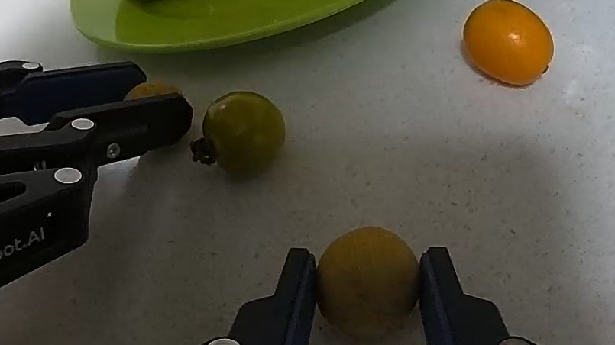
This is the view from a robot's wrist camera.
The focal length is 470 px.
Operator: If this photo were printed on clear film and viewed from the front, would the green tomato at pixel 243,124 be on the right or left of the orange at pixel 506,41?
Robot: Left
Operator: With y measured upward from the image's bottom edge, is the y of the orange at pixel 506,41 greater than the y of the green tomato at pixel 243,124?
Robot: Yes
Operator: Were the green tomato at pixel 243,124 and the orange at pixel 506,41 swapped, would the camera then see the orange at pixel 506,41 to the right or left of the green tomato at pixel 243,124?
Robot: Left
